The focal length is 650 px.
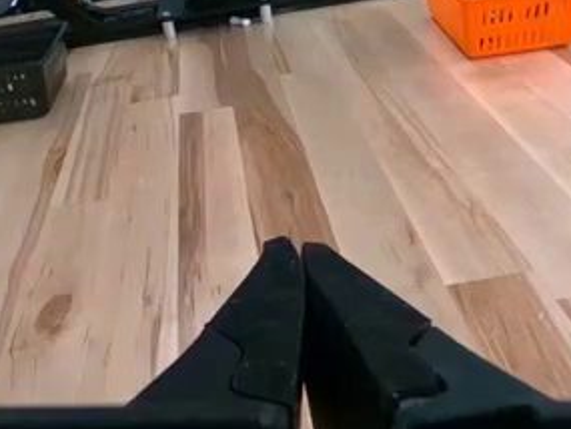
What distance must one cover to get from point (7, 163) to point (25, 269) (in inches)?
5.83

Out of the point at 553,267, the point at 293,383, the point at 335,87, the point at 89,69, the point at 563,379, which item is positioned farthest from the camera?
the point at 89,69

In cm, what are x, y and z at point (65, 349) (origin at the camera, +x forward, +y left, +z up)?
(31.4, 10.7, -6.5)

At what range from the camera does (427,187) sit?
0.398 m

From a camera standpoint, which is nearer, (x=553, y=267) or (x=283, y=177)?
(x=553, y=267)

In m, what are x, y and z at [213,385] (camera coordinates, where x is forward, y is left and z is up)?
(0.062, 0.007, -0.016)

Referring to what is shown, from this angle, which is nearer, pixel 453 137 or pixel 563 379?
pixel 563 379

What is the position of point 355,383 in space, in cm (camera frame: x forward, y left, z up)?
(7.2, -0.7, -1.8)

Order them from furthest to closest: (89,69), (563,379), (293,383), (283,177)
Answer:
(89,69), (283,177), (563,379), (293,383)

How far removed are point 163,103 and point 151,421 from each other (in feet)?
1.740

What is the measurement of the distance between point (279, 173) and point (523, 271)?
0.167m

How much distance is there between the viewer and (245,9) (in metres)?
0.694

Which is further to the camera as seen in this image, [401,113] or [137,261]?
[401,113]

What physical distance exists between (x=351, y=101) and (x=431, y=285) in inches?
8.65

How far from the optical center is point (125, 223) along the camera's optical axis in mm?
399

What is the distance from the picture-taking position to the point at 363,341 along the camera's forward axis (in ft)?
0.236

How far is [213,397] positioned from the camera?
59 millimetres

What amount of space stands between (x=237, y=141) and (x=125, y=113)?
123 millimetres

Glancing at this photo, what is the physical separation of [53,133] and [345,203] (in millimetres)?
266

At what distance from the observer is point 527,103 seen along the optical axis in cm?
47.1

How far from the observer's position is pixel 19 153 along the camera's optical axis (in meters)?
0.494

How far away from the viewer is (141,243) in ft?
1.244

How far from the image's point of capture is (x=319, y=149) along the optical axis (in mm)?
450
